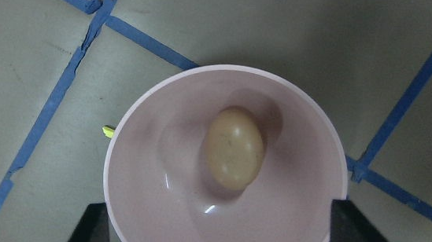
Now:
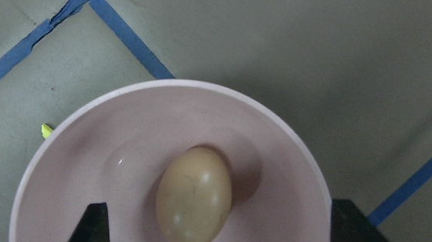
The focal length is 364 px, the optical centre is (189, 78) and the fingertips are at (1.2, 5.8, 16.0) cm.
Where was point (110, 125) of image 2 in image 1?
[153, 114]
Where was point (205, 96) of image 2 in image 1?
[219, 72]
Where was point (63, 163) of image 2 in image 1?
[128, 152]
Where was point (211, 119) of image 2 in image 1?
[228, 85]
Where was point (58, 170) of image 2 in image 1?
[126, 158]
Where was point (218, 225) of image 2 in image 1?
[257, 164]
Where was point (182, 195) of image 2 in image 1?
[223, 150]
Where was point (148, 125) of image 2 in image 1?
[181, 104]
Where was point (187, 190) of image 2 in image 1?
[225, 145]
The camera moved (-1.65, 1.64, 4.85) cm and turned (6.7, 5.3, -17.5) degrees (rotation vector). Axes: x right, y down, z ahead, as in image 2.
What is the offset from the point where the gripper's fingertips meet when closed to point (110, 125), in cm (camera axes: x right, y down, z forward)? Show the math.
Same point in image 1: (153, 114)
Lens distortion: small
Corrected for the turn = (153, 114) rotated by (-6.7, -5.3, 17.5) degrees = (102, 140)
Shift in y = 140 - 125 = 15 px
Pixels from centre = 140 - 78 = 62 px
Depth = (focal length * move down - pixels from centre * move ahead) / shift = (364 * 1.64 - 62 * 4.85) / 15 = (596.96 - 300.7) / 15 = 296.26 / 15 = 19.8 cm
Right of the camera = (x - centre x) * depth / focal length = (110 - 189) * 19.8 / 364 = -4.3 cm
Down from the camera = (y - centre y) * depth / focal length = (125 - 78) * 19.8 / 364 = 2.6 cm
From the fingertips = (right, down, depth) - fingertips = (-4.3, 2.6, 19.8) - (1.2, 5.8, 16.0) = (-5.5, -3.2, 3.8) cm
Would the fingertips close on that exact spot? no
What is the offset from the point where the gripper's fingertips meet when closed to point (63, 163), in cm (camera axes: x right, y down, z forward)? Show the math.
Same point in image 1: (128, 152)
Lens distortion: small
Corrected for the turn = (128, 152) rotated by (-6.7, -5.3, 17.5) degrees = (64, 171)
Shift in y = 171 - 163 = 8 px, too small to triangulate
Depth by eye ~ 19.0 cm
Right of the camera = (x - centre x) * depth / focal length = (63 - 189) * 19.0 / 364 = -6.6 cm
Down from the camera = (y - centre y) * depth / focal length = (163 - 78) * 19.0 / 364 = 4.4 cm
From the fingertips = (right, down, depth) - fingertips = (-6.6, 4.4, 19.0) - (1.2, 5.8, 16.0) = (-7.8, -1.4, 3.0) cm
Would the fingertips close on that exact spot? no
